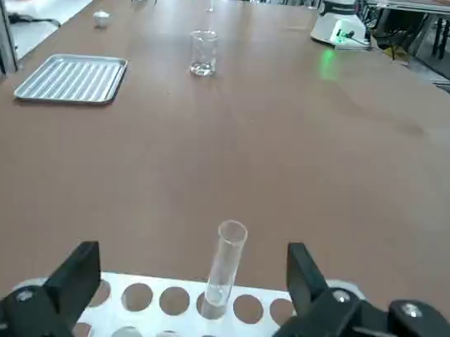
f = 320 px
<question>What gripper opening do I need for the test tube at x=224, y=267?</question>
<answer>Roughly 1.7 centimetres.</answer>
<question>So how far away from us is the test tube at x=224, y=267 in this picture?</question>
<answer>Looks like 20.9 centimetres.</answer>
